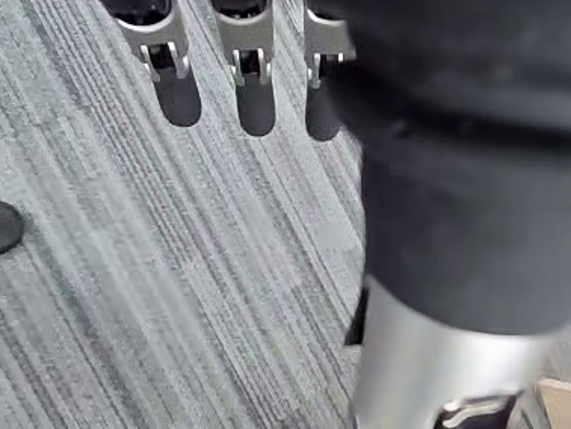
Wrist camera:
1. Depth-wise, which is further back, the point at (333, 130) or the point at (275, 242)?
The point at (275, 242)
2. Depth-wise, which is further back, the point at (89, 272) or the point at (473, 218)?
The point at (89, 272)
3. What distance is the point at (44, 272) from the camera at?
0.530 m
4. Between the point at (44, 272) and the point at (333, 130), how far is it?
0.477 m
5. From the viewpoint of this shot, is the point at (74, 121) under 0.99 m away? (Y/N)
Y
6. Does the gap between the lens and the point at (100, 183) exceed 1 m? (Y/N)
N
7. How distant is the point at (74, 121) from the point at (100, 183)?
0.079 m
